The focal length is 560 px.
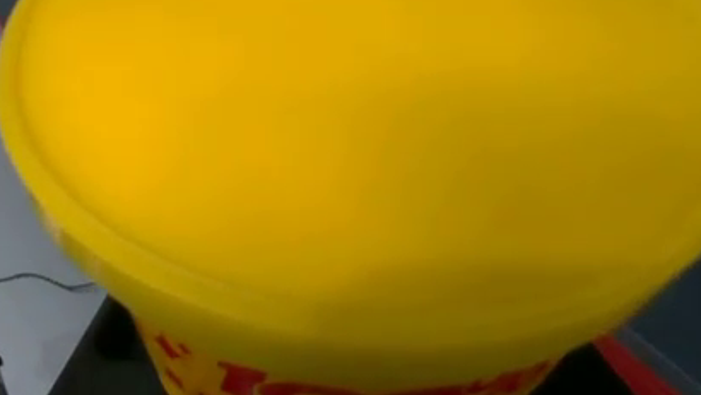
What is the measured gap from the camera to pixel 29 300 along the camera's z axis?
1320mm

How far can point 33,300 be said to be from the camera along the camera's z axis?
4.335 feet

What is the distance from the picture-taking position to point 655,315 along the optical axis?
13.10 inches

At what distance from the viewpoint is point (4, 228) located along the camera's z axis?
1.439m

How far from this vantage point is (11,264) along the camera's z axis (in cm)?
137.4

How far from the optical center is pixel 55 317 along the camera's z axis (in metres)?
1.297

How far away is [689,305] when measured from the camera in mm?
340
